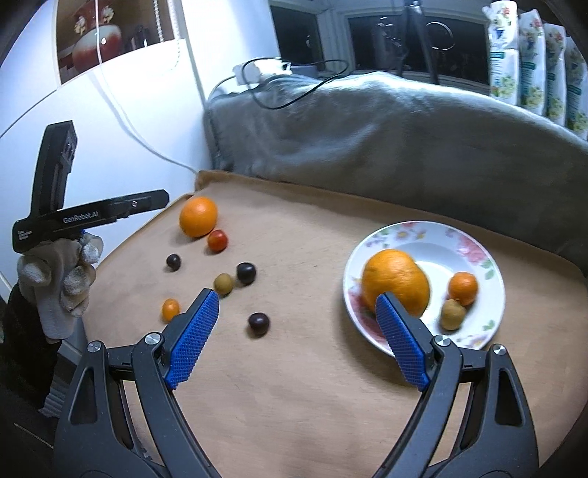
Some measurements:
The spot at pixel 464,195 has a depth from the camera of 24 cm.
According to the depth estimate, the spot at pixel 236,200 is 44 cm from the camera.
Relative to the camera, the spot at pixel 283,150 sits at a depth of 36 cm.
